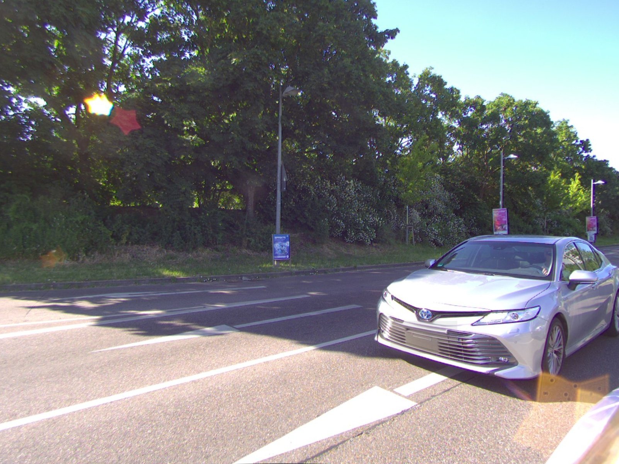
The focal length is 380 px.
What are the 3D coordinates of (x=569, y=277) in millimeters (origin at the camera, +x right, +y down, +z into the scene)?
(2999, 500, 4653)

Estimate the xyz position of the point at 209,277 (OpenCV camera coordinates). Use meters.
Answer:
(-2.95, 1.29, 11.11)

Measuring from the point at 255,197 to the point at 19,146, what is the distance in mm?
9880

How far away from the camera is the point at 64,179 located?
14063 mm

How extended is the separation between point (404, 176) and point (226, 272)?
13904 mm

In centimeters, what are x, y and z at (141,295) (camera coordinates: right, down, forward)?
(-369, 136, 825)

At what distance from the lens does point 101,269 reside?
36.0 ft

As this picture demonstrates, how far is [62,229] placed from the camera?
463 inches

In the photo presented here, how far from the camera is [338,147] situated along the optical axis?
1507 centimetres

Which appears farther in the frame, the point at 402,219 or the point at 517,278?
the point at 402,219

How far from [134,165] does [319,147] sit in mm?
7493

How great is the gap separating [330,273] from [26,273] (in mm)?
8899

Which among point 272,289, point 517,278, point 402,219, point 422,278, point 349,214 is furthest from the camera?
point 402,219

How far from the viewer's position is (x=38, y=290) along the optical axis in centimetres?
867

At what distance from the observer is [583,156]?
50.1m

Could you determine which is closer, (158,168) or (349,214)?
(158,168)

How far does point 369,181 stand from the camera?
2498 centimetres

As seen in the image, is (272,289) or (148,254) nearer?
(272,289)

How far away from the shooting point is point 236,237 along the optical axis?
15808 millimetres

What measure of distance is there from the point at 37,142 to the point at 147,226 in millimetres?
5399

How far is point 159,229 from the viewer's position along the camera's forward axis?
14.3m

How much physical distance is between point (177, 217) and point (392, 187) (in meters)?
15.7

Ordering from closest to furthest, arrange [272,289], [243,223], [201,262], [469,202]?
[272,289] < [201,262] < [243,223] < [469,202]
